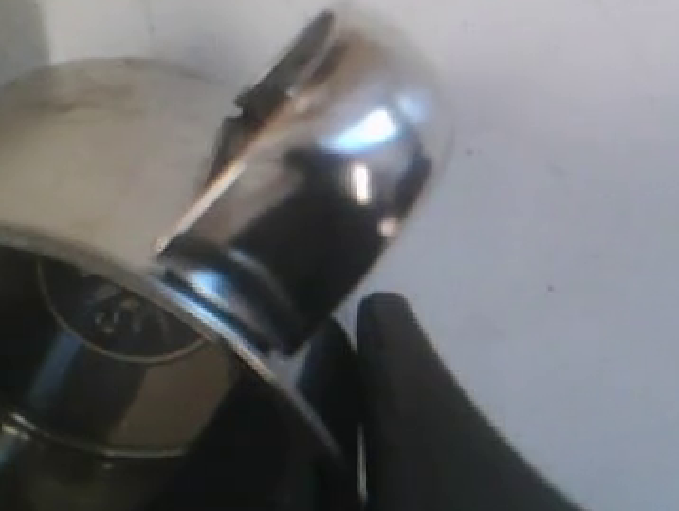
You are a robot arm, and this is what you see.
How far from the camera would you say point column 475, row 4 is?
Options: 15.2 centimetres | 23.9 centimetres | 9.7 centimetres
15.2 centimetres
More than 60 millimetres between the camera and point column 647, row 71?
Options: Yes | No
Yes
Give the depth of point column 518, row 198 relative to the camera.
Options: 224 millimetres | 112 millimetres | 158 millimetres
158 millimetres
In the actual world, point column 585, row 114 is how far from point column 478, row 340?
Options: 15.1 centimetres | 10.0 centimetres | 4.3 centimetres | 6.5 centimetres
4.3 centimetres
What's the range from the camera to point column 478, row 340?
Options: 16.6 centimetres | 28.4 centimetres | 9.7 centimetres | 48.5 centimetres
16.6 centimetres
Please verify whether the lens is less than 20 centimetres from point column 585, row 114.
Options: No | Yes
Yes
